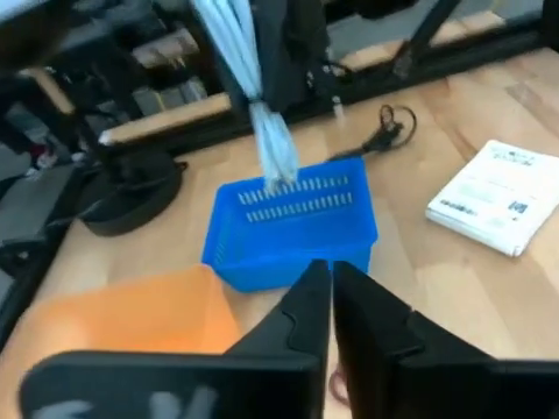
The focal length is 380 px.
For my depth test, please say which of the spot at pixel (165, 120) and the spot at pixel (495, 260) is the farther object.
[A] the spot at pixel (165, 120)
[B] the spot at pixel (495, 260)
Answer: A
Estimate the camera's range to the spot at pixel (264, 297).
[A] 18.7 cm
[B] 35.6 cm
Answer: B
Need depth of the spot at pixel (384, 219) from the camera.
[A] 82.6 cm
[B] 8.1 cm
[C] 38.1 cm
[D] 17.6 cm
Answer: C
What distance separates the spot at pixel (384, 101) from the camera?
[A] 30.8 cm
[B] 53.8 cm
Answer: B
Length of the straight line joining the spot at pixel (495, 260) and the spot at pixel (98, 222)?
[A] 45.0 cm
[B] 75.8 cm
[C] 127.6 cm
Answer: A
Give me the range from the camera to the spot at pixel (395, 115).
[A] 10.8 cm
[B] 23.4 cm
[C] 5.0 cm
[D] 50.6 cm
Answer: D
Taking depth into account, what's the distance between the spot at pixel (395, 115) and the spot at pixel (264, 297)?
[A] 30.8 cm
[B] 62.2 cm
Answer: A
How far off is the spot at pixel (98, 222) from whoever took this picture?
[A] 25.4 cm
[B] 48.5 cm
Answer: B
